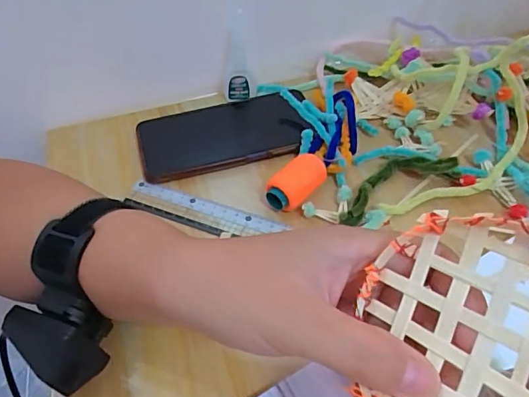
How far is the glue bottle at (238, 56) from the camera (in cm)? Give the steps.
Opposite edges: (233, 10), (240, 101)
True size ≈ 8.8 cm
Apparent size = √((240 − 233)² + (101 − 10)²) = 91 px
Focal length ≈ 440 px
Depth = focal length × true size / apparent size = 440 × 8.8 / 91 = 42.5 cm
